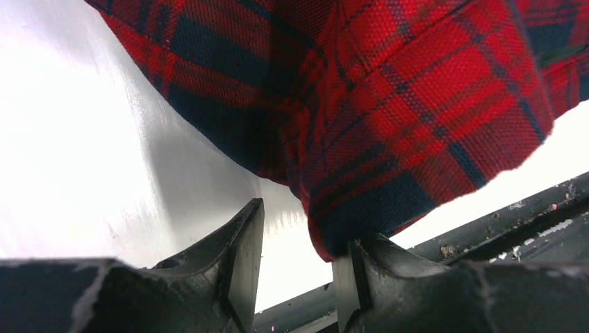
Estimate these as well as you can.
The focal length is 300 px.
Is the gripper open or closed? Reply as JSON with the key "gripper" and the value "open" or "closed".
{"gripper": "open"}
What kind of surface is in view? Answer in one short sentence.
It is a smooth, white, flat surface.
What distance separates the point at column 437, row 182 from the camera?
92 millimetres
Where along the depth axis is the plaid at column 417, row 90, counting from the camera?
86 millimetres
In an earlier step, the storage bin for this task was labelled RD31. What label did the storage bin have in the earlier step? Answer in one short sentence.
The storage bin was labelled RD31.
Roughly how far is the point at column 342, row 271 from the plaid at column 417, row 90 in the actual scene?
60 millimetres
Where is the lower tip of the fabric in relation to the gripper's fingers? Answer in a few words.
Between the two fingers
